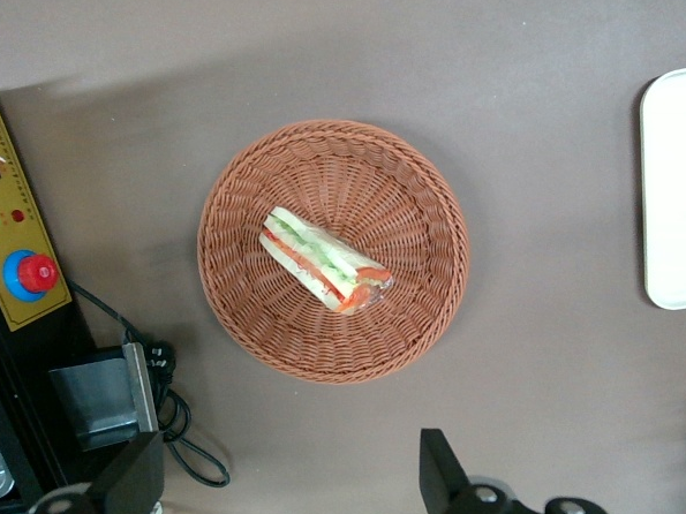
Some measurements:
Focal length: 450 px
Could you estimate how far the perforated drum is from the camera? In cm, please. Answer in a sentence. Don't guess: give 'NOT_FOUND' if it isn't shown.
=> NOT_FOUND
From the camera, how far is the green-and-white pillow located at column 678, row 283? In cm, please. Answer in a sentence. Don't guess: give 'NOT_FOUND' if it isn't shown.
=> NOT_FOUND
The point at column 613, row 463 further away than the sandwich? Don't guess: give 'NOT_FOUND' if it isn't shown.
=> yes
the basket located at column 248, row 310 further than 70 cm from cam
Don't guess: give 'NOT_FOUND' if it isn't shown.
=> no
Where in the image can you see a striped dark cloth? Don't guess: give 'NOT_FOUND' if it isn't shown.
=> NOT_FOUND
